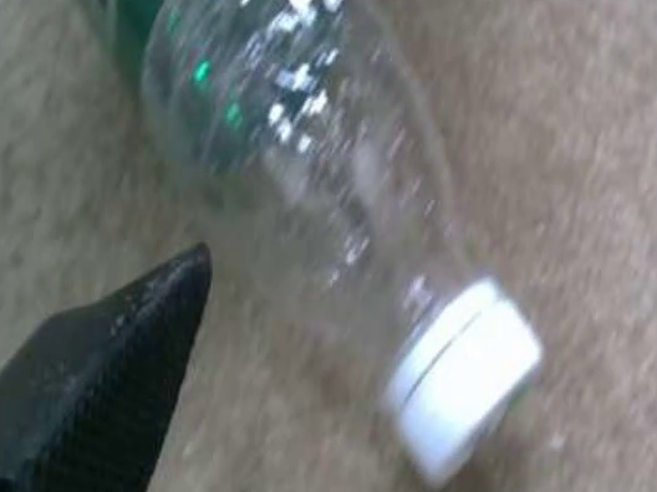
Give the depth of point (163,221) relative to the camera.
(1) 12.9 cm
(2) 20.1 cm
2
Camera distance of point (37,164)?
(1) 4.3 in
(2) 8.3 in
2
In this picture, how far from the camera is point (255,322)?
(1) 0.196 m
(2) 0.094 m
1
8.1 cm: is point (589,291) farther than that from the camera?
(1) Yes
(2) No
1
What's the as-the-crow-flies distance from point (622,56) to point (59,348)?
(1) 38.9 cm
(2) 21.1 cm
2
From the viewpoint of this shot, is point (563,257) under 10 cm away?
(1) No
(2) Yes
1
